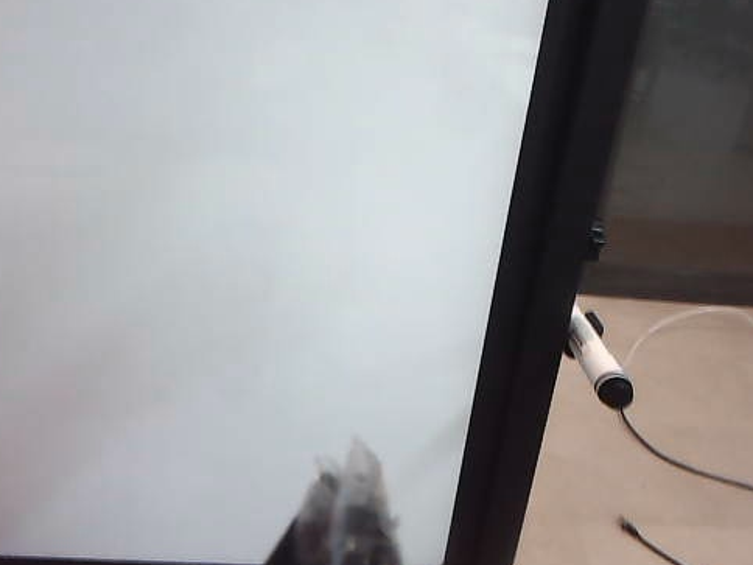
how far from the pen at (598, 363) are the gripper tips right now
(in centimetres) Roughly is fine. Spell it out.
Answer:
Twenty-four centimetres
